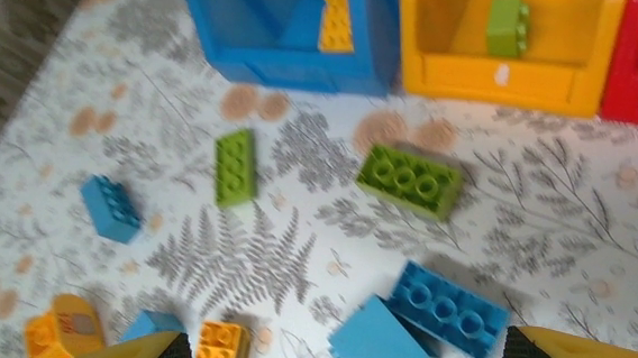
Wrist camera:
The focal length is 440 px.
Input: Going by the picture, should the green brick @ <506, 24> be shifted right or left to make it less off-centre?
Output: left
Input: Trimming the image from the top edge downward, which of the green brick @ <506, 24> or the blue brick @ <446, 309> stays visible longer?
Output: the blue brick
